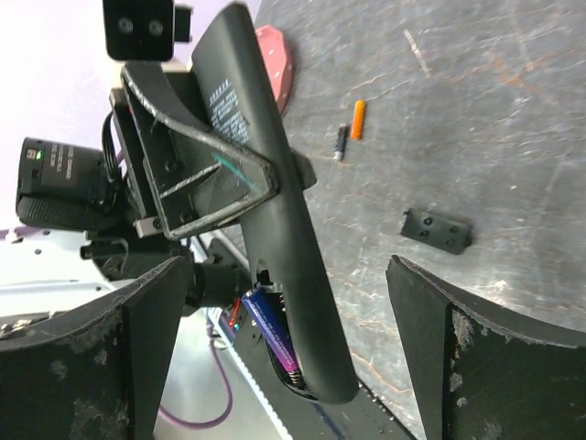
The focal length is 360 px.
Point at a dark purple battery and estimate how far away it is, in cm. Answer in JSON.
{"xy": [259, 309], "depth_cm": 14.8}
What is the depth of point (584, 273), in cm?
23.1
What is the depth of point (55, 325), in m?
0.08
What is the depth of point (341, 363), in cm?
13.8
